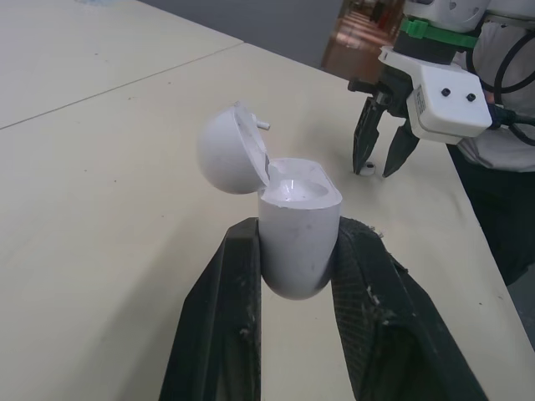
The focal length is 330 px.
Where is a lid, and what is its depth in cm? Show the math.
Location: (232, 160)
Endpoints: (217, 114), (245, 193)
Span in pixels = √((245 − 217)² + (193 − 114)²) = 84 px
Physical span ≈ 2.0 cm
Depth = focal length × physical span ÷ span in pixels = 330 × 2.0 ÷ 84 = 7.9 cm
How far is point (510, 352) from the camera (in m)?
0.23
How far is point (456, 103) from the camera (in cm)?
21.8
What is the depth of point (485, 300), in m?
0.26
